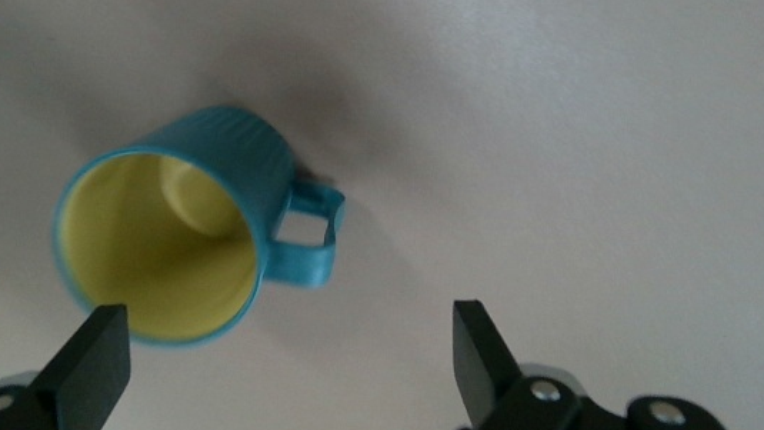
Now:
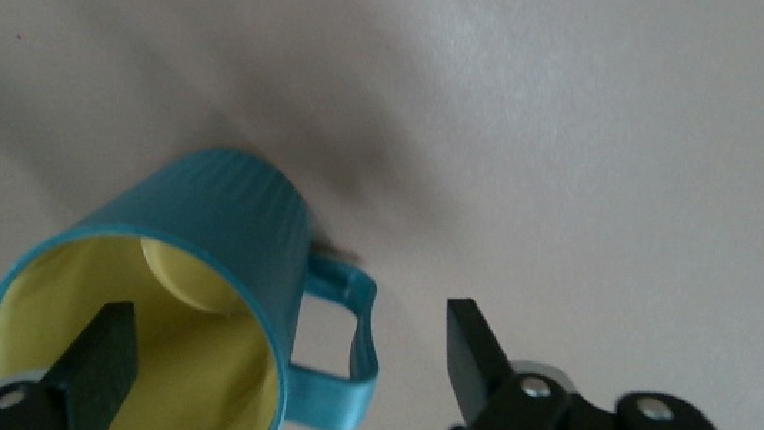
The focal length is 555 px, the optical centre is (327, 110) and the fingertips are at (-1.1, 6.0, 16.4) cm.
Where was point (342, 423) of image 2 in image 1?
[311, 278]
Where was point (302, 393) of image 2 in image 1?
[278, 259]
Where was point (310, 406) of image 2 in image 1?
[285, 267]
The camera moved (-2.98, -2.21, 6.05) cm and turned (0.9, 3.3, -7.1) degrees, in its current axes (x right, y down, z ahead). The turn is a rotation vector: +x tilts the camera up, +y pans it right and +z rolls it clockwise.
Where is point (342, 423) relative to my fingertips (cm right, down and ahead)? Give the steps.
Same point in image 1: (311, 278)
Lens distortion: small
Corrected for the turn = (311, 278) rotated by (-0.9, -3.3, 7.1) degrees = (257, 283)
Shift in y = 283 - 423 = -140 px
Pixels from centre = 283 - 110 = 173 px
Depth = (focal length * move down - pixels from centre * move ahead) / shift = (555 * (-2.21) - 173 * 6.05) / (-140) = (-1226.55 - 1046.65) / (-140) = -2273.2 / (-140) = 16.2 cm
Right of the camera = (x - centre x) * depth / focal length = (342 - 327) * 16.2 / 555 = 0.4 cm
Down from the camera = (y - centre y) * depth / focal length = (423 - 110) * 16.2 / 555 = 9.1 cm
From the fingertips = (right, down, depth) - fingertips = (0.4, 9.1, 16.2) - (-1.1, 6.0, 16.4) = (1.5, 3.1, -0.2) cm
Is that point where the fingertips would close? no
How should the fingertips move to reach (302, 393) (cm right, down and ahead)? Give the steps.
Same point in image 1: (278, 259)
Lens distortion: small
Corrected for the turn = (278, 259) rotated by (-0.9, -3.3, 7.1) degrees = (227, 260)
Shift in y = 260 - 393 = -133 px
Pixels from centre = 260 - 110 = 150 px
Depth = (focal length * move down - pixels from centre * move ahead) / shift = (555 * (-2.21) - 150 * 6.05) / (-133) = (-1226.55 - 907.5) / (-133) = -2134.05 / (-133) = 16.0 cm
Right of the camera = (x - centre x) * depth / focal length = (302 - 327) * 16.0 / 555 = -0.7 cm
Down from the camera = (y - centre y) * depth / focal length = (393 - 110) * 16.0 / 555 = 8.2 cm
From the fingertips = (right, down, depth) - fingertips = (-0.7, 8.2, 16.0) - (-1.1, 6.0, 16.4) = (0.4, 2.2, -0.4) cm
Is that point where the fingertips would close? no
